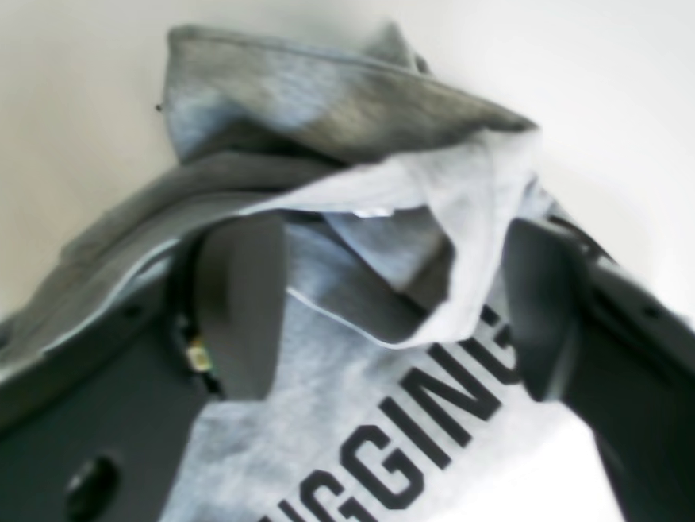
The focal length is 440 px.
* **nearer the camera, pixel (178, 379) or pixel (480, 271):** pixel (178, 379)
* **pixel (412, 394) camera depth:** 6.4 in
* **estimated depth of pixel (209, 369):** 3.4 in
